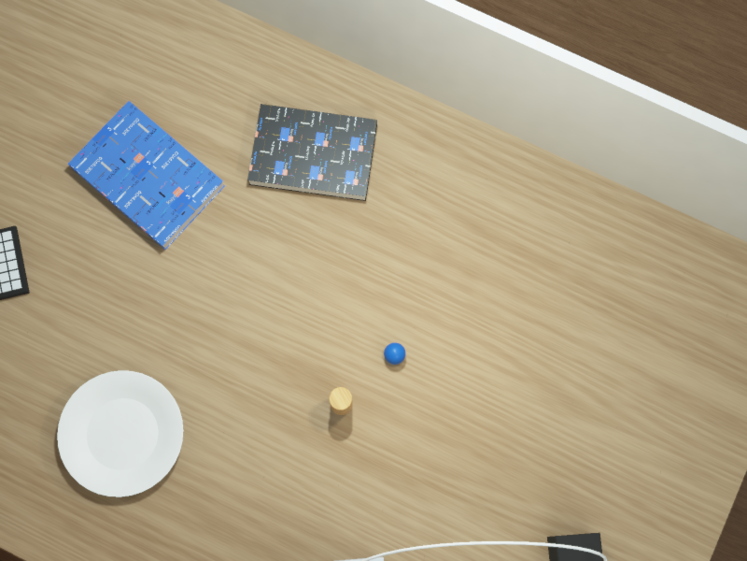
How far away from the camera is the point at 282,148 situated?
7.259ft

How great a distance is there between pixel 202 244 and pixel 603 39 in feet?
4.746

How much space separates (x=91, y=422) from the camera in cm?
212.6

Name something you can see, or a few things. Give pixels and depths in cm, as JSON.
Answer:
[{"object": "ball", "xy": [394, 353], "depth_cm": 212.0}, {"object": "plate", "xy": [119, 433], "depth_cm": 212.2}]

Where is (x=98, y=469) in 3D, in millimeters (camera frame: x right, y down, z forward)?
(-489, 336, 2104)

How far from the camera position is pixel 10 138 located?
224.7 cm

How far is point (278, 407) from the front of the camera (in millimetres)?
2138

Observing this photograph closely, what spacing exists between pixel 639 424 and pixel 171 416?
0.841m

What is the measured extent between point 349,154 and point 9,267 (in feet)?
2.165

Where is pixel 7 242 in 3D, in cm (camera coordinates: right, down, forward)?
(-67.5, -7.0, 218.5)

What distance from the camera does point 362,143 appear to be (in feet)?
7.268

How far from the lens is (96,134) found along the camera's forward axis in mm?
2216

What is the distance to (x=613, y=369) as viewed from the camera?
7.070 feet

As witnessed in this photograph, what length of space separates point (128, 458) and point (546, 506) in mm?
750

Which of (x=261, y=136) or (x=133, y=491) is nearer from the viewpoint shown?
(x=133, y=491)

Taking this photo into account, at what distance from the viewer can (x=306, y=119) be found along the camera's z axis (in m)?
2.225
